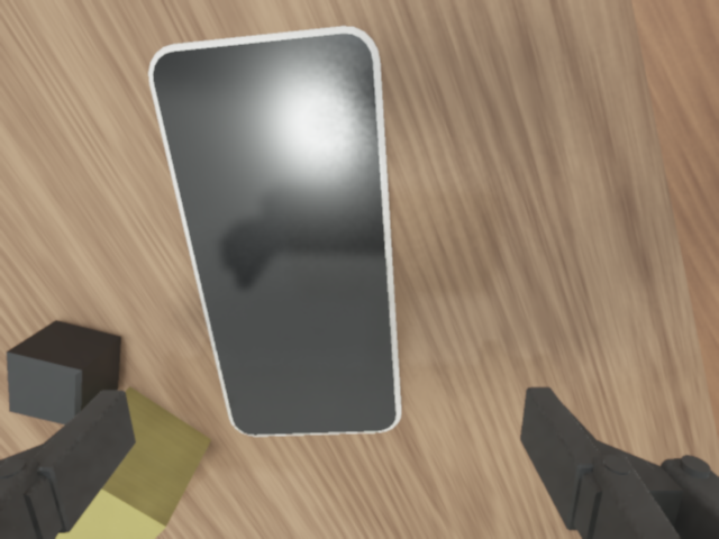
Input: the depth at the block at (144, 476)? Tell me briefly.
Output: That's 0.159 m.
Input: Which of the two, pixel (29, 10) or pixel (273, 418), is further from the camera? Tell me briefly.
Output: Pixel (273, 418) is further away.
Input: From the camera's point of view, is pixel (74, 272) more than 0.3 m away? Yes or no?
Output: No
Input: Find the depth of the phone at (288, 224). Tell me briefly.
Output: Around 0.145 m.
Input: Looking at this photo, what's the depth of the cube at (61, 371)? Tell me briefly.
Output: Estimated at 0.149 m.
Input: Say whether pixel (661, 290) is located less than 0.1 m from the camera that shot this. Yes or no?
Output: No
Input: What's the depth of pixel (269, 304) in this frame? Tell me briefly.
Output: It's about 0.156 m away.
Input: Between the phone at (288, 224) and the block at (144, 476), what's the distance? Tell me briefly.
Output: Roughly 0.111 m in a straight line.
